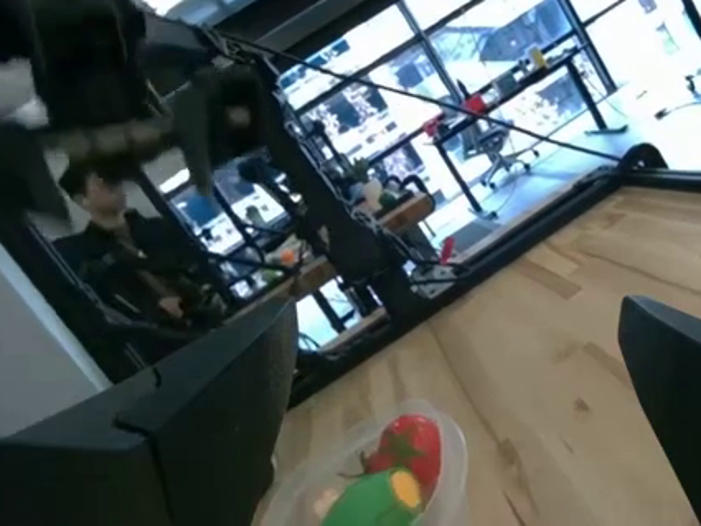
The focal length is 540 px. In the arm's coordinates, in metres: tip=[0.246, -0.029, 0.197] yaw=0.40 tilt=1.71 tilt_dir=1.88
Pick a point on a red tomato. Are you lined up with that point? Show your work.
Red tomato: pixel (409, 444)
Spot straight below the gripper: below the picture
Gap right in the picture ≈ -0.122 m
Gap up in the picture ≈ 0.266 m
Picture right, in the arm's axes = (cos(yaw), sin(yaw)) = (cos(0.40), sin(0.40)) = (0.921, 0.389)
Picture up, in the arm's axes = (-sin(yaw), cos(yaw)) = (-0.389, 0.921)
Move = gap right × picture right + gap up × picture up = -0.122 × (0.921, 0.389) + 0.266 × (-0.389, 0.921) = (-0.216, 0.198) m
New position = tip + move = (0.246, -0.029) + (-0.216, 0.198) = (0.030, 0.169) m
Length of the move = √((-0.216)² + 0.198²) = 0.293 m
Lined up (within 0.02 m)? 0.293 ≥ 0.02, so no
